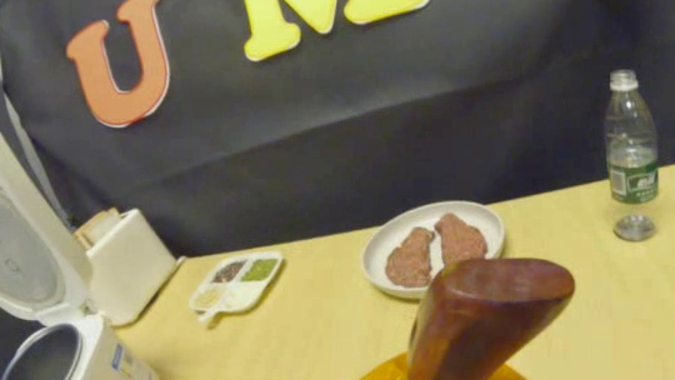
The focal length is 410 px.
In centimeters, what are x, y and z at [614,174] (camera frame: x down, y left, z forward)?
(-2.2, -30.6, 36.6)

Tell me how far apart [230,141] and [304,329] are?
464 mm

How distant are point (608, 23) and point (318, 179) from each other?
2.069 ft

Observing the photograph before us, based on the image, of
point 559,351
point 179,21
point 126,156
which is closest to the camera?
point 559,351

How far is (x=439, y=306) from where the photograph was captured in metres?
0.07

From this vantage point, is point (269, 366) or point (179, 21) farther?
point (179, 21)

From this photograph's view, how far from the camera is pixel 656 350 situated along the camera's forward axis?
23.8 centimetres

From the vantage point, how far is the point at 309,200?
79.3 cm

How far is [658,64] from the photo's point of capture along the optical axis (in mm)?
506

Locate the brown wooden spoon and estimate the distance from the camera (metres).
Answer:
(481,314), 0.069 metres

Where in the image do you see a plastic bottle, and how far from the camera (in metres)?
(629, 153), 0.340 metres

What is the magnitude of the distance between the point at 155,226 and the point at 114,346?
1.953ft

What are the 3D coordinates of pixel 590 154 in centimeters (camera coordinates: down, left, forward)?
(-7.8, -45.5, 61.5)

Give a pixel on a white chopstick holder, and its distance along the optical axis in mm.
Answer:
[131,263], 705 mm

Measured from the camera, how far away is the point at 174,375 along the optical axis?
1.595 feet

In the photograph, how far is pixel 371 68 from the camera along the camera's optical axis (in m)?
0.67

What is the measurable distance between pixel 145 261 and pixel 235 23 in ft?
1.83

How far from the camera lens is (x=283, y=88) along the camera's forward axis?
0.72 metres

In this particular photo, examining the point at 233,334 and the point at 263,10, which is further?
the point at 263,10

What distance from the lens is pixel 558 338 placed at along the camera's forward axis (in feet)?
1.03
